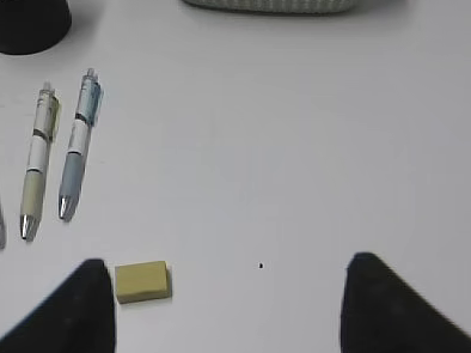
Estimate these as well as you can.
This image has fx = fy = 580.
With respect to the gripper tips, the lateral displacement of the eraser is 5.2 cm left.
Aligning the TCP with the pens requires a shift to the left.
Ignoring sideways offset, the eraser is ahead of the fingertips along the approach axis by 20.4 cm.
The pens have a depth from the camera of 42.4 cm.
